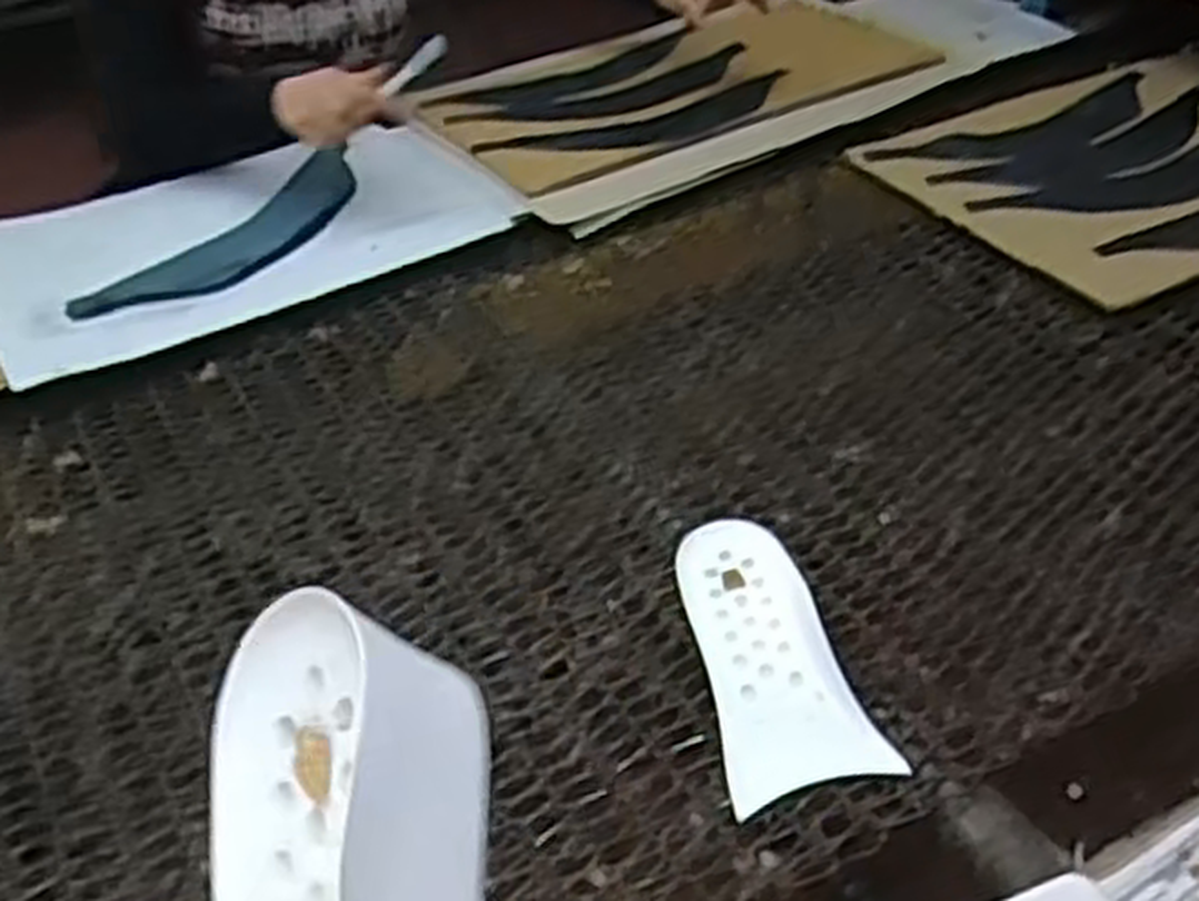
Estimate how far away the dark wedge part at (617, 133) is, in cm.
127.8
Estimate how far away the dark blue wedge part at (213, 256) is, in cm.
114.9
